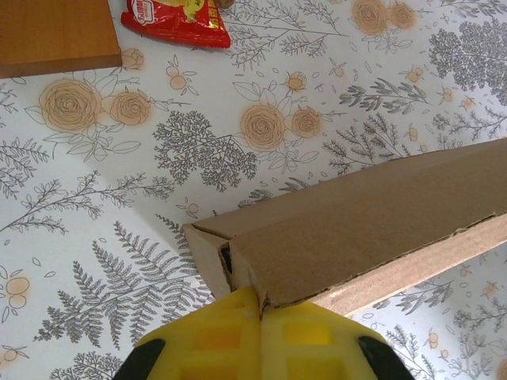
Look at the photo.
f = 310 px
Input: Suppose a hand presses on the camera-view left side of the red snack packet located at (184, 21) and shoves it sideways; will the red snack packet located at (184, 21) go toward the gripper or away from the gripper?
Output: Toward the gripper.
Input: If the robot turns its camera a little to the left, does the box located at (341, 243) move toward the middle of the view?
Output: No.
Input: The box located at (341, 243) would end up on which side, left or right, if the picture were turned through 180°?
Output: Left.
